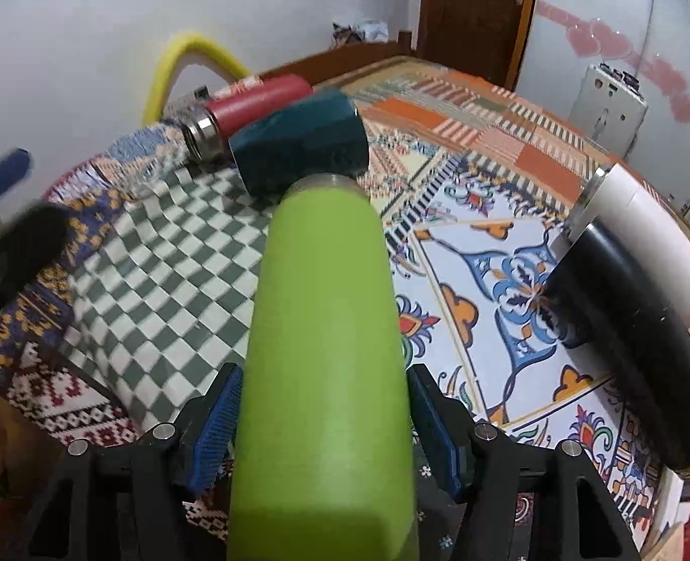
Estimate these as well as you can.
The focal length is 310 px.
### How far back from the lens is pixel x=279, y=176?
0.202 meters from the camera.

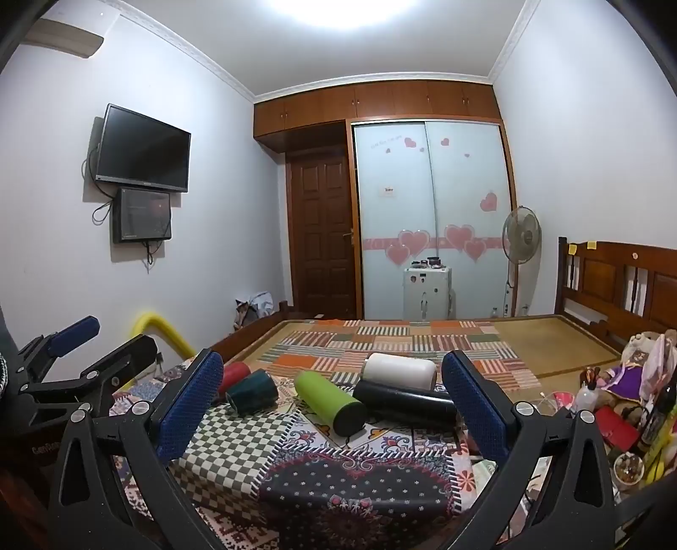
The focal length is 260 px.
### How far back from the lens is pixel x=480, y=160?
1.939 meters from the camera.

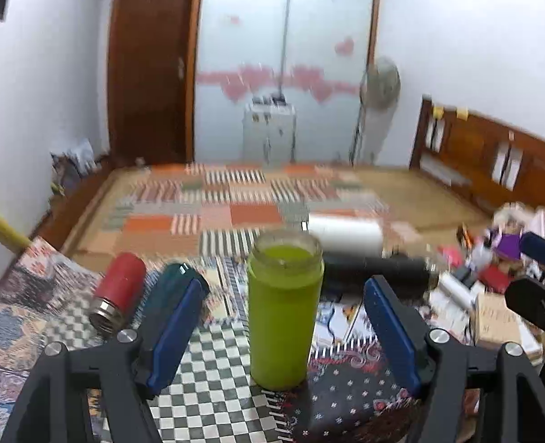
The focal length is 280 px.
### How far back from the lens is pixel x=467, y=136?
1.242 meters from the camera.

